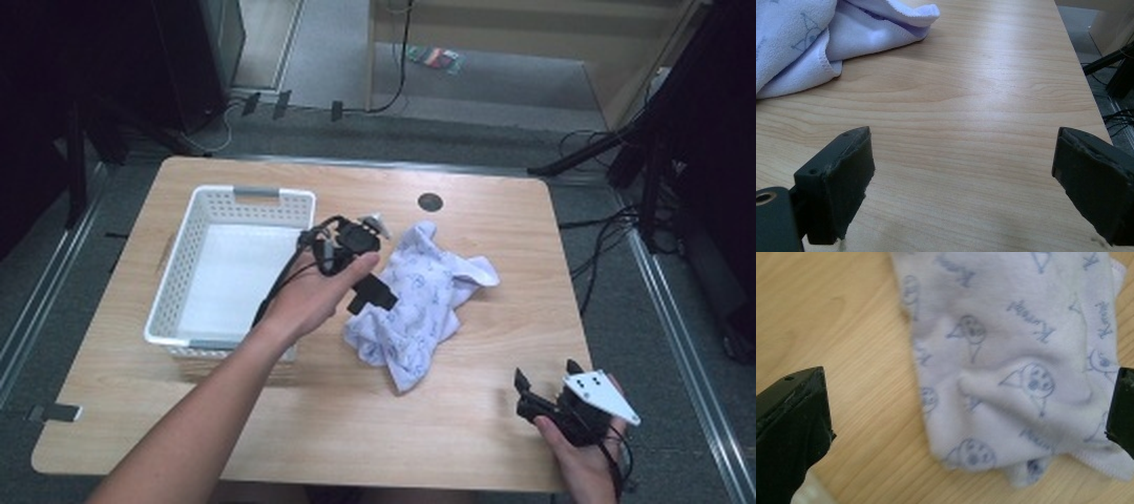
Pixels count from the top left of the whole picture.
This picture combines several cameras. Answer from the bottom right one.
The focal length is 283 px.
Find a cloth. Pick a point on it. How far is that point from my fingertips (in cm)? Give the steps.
Where the fingertips would meet: at (964, 376), depth ≈ 11.2 cm
Cloth: at (1015, 333), depth ≈ 14.9 cm
Ahead = object depth - fingertip depth = 14.9 - 11.2 = 3.7 cm
Right of the fingertips ≈ 3.0 cm
Down from the fingertips ≈ -2.2 cm
Total distance = √(ahead² + right² + down²) = √(3.7² + 3.0² + (-2.2)²) = 5.2 cm
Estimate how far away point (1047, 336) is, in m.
0.14
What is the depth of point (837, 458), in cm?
19.1
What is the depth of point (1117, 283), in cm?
21.2
